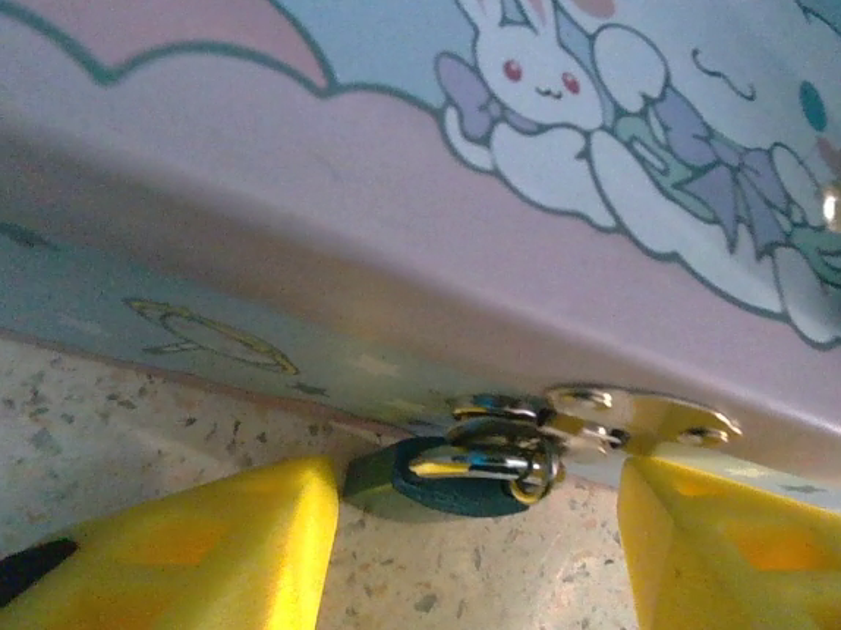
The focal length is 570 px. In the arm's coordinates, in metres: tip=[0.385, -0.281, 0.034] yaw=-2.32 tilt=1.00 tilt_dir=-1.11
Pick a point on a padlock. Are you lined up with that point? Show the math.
Padlock: pixel (441, 482)
Spot straight below the gripper: (476, 487)
Error right in the image ≈ -0.008 m
Error up in the image ≈ 0.000 m
Image right, in the arm's axes = (cos(yaw), sin(yaw)) = (cos(-2.32), sin(-2.32)) = (-0.681, -0.732)
Image up, in the arm's axes = (-sin(yaw), cos(yaw)) = (0.732, -0.681)
Move = error right × image right + error up × image up = -0.008 × (-0.681, -0.732) + 0.000 × (0.732, -0.681) = (0.005, 0.006) m
Target = tip + move = (0.385, -0.281) + (0.005, 0.006) = (0.390, -0.275) m
Length of the move = √(0.005² + 0.006²) = 0.008 m
Lined up (within 0.02 m)? 0.008 < 0.02, so yes
